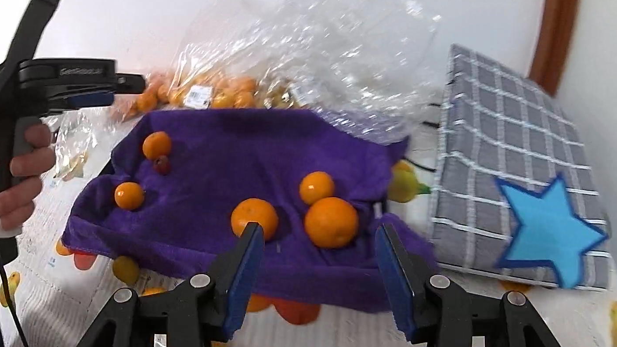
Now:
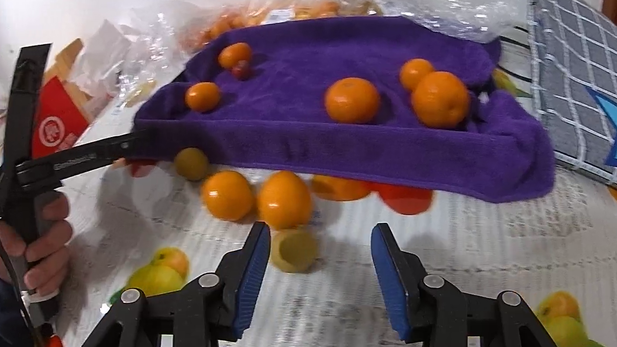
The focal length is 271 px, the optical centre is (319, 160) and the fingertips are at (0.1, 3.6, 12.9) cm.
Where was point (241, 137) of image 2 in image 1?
[162, 255]
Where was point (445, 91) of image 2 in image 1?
[333, 222]
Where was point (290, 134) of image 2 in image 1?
[201, 262]
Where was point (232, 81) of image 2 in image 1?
[154, 173]
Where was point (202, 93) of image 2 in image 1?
[128, 194]
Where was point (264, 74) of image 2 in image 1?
[183, 169]
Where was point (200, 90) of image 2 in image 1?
[127, 191]
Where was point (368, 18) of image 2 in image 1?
[280, 112]
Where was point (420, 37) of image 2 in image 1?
[327, 133]
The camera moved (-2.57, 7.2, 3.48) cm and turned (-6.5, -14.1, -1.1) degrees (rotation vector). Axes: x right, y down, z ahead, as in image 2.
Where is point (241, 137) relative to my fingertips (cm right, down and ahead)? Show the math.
Match in image 1: (162, 255)
Lens distortion: too large to triangulate
Depth ≈ 18.8 cm
Right of the camera ≈ -5.6 cm
Down from the camera ≈ -1.7 cm
From the fingertips = (right, down, depth) − fingertips = (-5.6, -1.7, 18.8) − (0.1, 3.6, 12.9) = (-5.7, -5.3, 5.9) cm
Would the fingertips close on that exact spot? no
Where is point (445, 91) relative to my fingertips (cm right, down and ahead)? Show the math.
Match in image 1: (333, 222)
Lens distortion: too large to triangulate
Depth ≈ 16.6 cm
Right of the camera ≈ 8.6 cm
Down from the camera ≈ -4.7 cm
From the fingertips = (right, down, depth) − fingertips = (8.6, -4.7, 16.6) − (0.1, 3.6, 12.9) = (8.5, -8.3, 3.7) cm
Would the fingertips close on that exact spot? no
